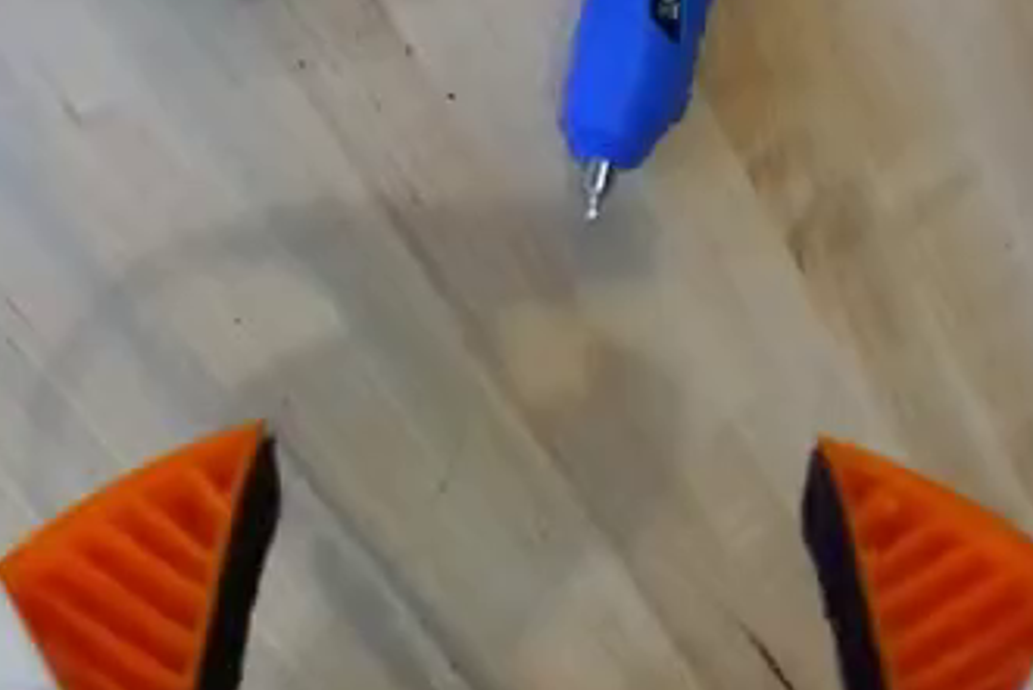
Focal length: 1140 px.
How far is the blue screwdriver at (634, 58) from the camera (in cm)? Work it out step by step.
Real span ≈ 4.5 cm
Opposite edges: (577, 39), (692, 78)
Span in pixels = √((692 − 577)² + (78 − 39)²) = 121 px
Distance = focal length × real span / span in pixels = 1140 × 4.5 / 121 = 42.4 cm
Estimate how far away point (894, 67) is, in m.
0.484
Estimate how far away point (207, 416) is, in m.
0.460
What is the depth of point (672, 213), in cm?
48.0
